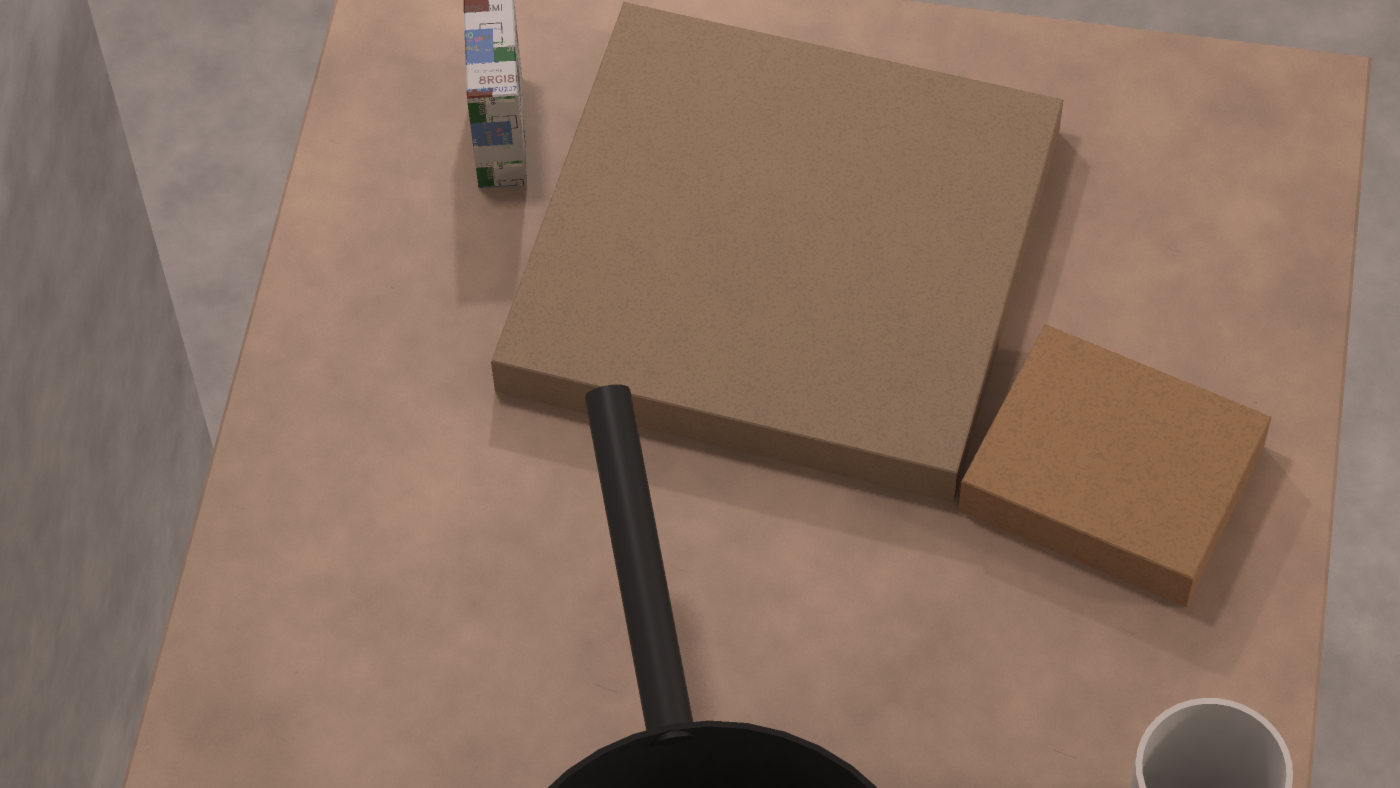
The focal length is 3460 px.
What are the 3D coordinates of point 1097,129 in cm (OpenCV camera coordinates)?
(21.4, -14.3, 186.8)

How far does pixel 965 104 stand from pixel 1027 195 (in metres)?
0.066

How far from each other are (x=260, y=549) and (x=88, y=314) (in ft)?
1.507

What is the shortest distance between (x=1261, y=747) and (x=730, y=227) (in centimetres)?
40.4

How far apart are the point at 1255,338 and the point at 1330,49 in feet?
3.458

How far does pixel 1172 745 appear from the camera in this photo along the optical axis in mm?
1619

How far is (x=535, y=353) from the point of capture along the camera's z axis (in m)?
1.765

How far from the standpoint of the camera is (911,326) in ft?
5.806

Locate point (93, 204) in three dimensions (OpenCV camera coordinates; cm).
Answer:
(-37.4, -11.7, 213.6)

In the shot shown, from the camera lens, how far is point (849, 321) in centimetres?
177.2

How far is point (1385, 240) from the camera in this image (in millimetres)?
2706

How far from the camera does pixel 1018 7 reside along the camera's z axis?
2826 millimetres

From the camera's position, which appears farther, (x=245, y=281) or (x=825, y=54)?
(x=245, y=281)

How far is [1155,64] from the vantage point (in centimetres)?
188.9

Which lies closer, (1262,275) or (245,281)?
(1262,275)

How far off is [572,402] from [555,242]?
0.284ft

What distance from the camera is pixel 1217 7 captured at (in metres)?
2.823

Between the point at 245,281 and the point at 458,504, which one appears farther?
the point at 245,281

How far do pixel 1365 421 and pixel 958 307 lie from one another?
3.050 ft

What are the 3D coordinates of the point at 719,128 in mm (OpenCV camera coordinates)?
(10, -141, 1834)

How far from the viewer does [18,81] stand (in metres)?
1.952
